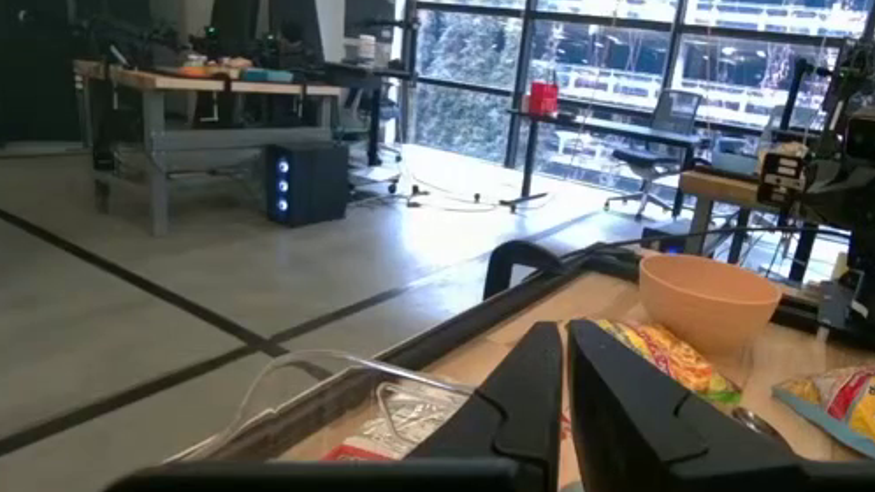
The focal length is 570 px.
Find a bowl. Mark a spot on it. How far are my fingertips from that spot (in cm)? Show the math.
Where the fingertips would meet: at (571, 348), depth ~ 11.0 cm
Bowl: at (708, 301), depth ~ 55.7 cm
Ahead = object depth - fingertip depth = 55.7 - 11.0 = 44.7 cm
Right of the fingertips ~ 17.7 cm
Down from the fingertips ~ 3.3 cm
Straight-line distance = sqrt(ahead**2 + right**2 + down**2) = sqrt(44.7**2 + 17.7**2 + 3.3**2) = 48.2 cm
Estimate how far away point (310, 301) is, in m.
2.67
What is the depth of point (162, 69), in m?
3.21
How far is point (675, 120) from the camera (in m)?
4.70
